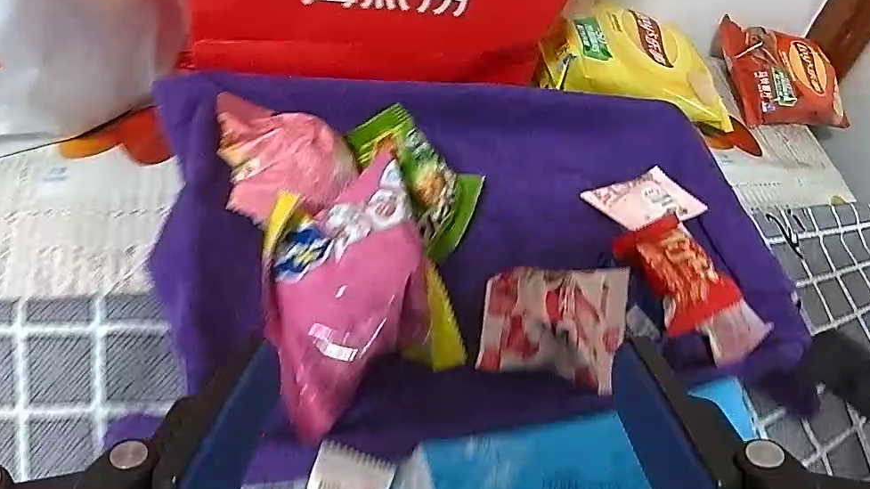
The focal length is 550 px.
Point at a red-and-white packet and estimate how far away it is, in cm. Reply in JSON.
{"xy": [552, 318], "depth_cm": 25.0}
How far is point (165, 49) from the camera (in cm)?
30.1
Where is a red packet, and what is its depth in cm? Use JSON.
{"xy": [686, 278], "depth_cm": 27.5}
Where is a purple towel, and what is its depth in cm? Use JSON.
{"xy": [543, 135], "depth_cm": 36.1}
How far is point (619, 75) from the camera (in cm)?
39.0
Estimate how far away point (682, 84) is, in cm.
41.8
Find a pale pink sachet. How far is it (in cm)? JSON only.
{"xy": [641, 198], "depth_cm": 33.1}
